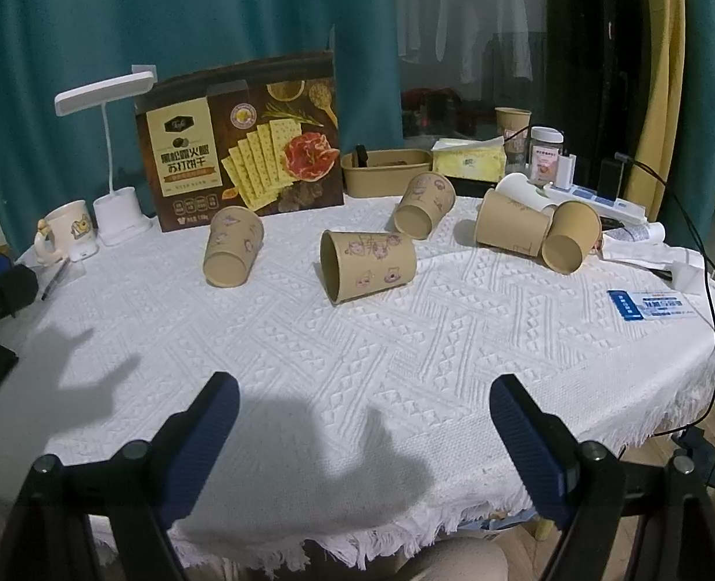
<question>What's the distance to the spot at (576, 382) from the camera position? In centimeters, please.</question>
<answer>24.8 cm</answer>
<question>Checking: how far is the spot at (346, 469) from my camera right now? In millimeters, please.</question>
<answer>214 mm</answer>
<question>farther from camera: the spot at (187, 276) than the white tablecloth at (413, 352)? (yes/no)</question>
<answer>yes</answer>
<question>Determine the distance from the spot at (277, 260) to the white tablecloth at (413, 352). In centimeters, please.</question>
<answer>22.8 cm</answer>
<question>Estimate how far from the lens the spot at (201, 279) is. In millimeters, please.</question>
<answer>420 mm</answer>
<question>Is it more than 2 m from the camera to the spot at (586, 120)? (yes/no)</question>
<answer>no</answer>
